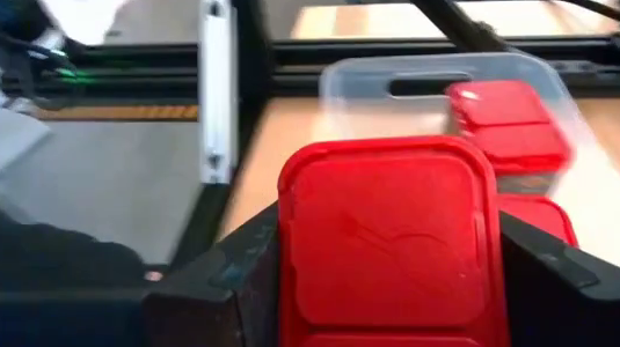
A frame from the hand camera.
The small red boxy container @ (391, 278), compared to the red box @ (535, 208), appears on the left side in the image.
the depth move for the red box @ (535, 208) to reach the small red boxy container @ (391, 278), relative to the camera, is closer
